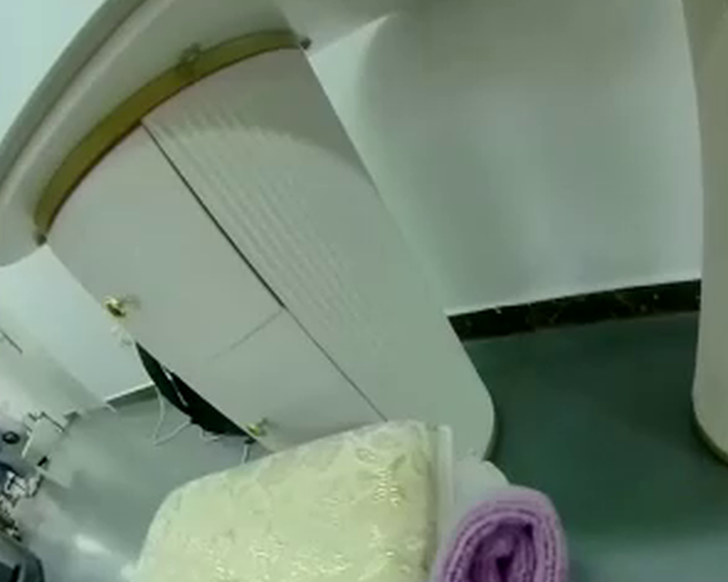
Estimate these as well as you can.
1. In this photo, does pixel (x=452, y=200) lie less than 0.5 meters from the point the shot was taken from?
No
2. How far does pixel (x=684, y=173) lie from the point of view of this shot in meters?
0.513 meters
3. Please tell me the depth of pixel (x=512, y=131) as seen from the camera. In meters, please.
0.641 meters
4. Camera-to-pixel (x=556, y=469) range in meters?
0.536 meters
